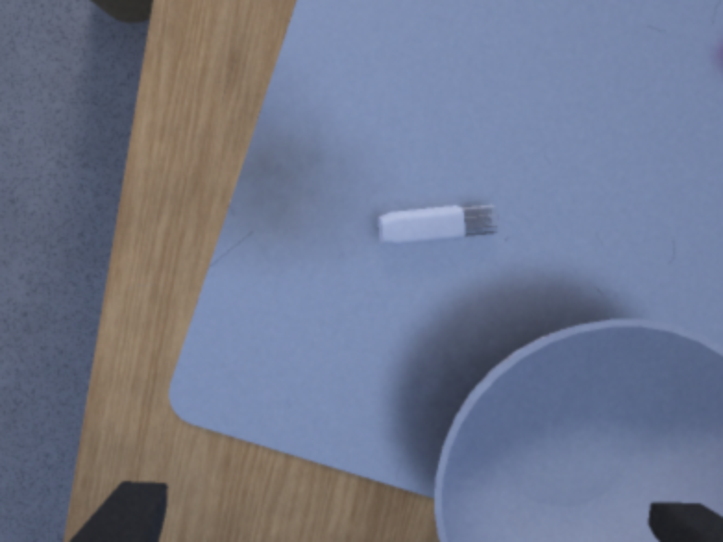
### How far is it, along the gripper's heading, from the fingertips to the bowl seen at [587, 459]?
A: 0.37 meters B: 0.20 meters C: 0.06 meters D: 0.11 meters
B

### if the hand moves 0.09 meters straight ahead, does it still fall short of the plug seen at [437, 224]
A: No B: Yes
B

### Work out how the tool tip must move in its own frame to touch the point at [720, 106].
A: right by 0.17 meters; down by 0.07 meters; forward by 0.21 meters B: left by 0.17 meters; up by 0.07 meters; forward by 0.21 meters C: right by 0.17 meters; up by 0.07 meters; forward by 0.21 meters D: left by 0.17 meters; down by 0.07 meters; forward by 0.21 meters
C

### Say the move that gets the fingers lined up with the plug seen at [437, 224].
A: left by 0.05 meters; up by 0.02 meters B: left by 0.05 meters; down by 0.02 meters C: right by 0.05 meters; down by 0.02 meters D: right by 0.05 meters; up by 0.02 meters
D

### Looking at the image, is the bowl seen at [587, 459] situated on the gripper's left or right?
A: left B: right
B

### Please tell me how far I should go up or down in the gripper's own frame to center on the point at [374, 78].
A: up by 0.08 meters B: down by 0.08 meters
A

